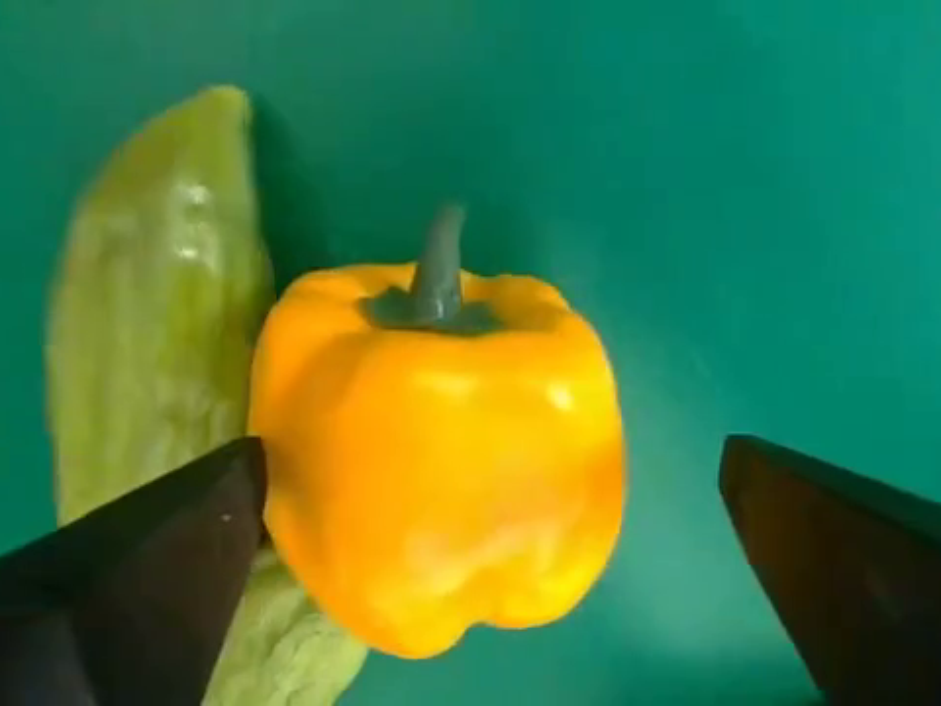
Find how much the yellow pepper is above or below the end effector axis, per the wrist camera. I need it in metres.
Up: 0.014 m.
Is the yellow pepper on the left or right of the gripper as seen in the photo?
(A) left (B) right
A
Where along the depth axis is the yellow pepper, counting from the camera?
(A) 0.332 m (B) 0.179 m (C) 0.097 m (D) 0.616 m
C
